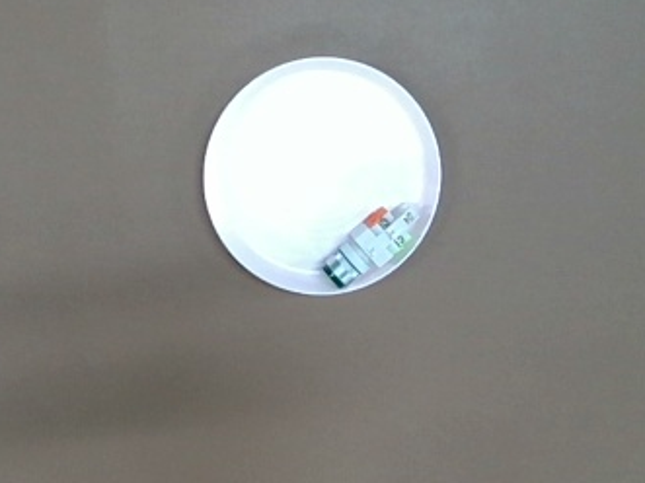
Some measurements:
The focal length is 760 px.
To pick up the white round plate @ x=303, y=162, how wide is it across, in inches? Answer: About 7.3 inches.
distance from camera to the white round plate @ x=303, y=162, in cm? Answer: About 59.9 centimetres.
